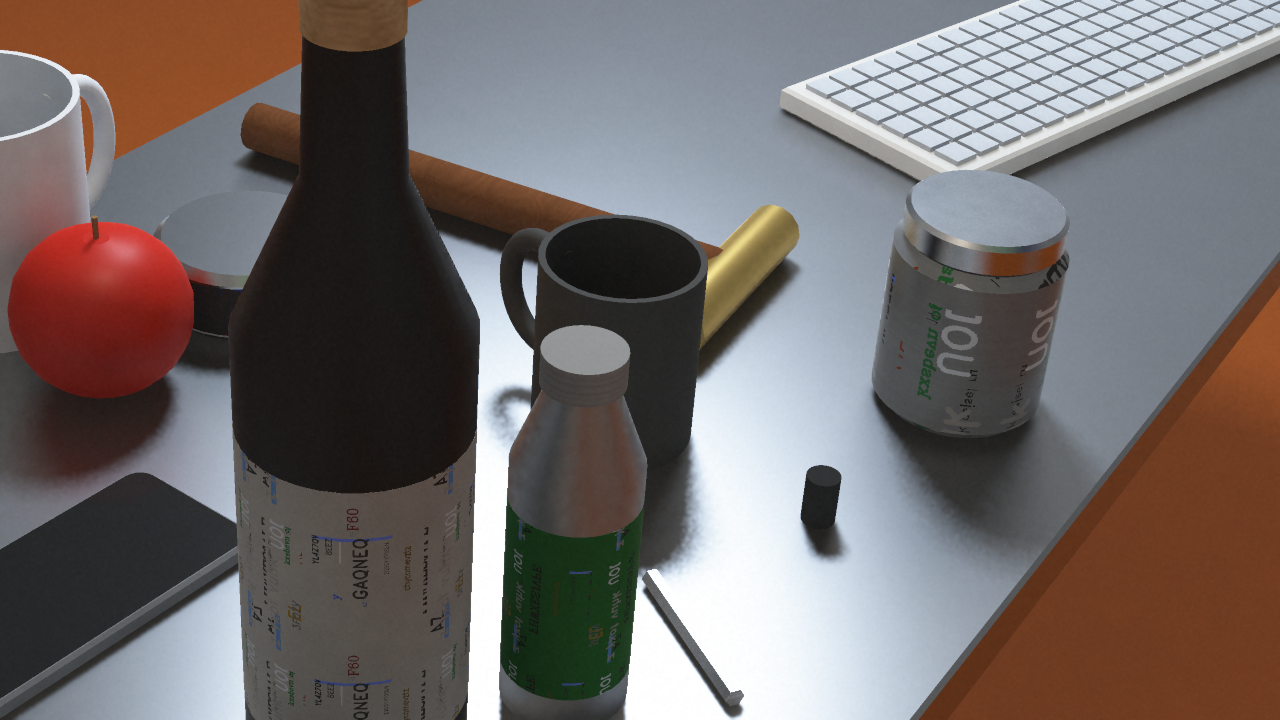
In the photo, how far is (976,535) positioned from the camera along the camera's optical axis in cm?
88.4

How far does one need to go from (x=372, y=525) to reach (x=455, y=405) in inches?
1.76

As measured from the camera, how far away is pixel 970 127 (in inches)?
45.67

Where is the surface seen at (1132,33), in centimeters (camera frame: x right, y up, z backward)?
(29.6, 19.6, -127.7)

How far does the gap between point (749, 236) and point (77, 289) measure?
0.322m

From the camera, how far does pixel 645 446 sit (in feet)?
2.941

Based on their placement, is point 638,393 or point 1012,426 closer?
point 638,393

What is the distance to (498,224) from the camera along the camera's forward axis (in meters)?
1.051

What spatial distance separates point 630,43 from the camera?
1256 mm

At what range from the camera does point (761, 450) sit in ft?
3.029

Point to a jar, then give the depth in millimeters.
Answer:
(971,303), 897 millimeters

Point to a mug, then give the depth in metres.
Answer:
(45, 159), 0.909 metres

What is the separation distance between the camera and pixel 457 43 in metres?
1.239

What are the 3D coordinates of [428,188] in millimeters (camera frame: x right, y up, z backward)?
(-106, 86, -1060)

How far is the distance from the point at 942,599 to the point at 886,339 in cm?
13.9

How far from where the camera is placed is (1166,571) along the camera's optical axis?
184.4cm

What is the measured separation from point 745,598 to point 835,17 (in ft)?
1.851

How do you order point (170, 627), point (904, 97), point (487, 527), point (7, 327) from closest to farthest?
point (170, 627) → point (487, 527) → point (7, 327) → point (904, 97)
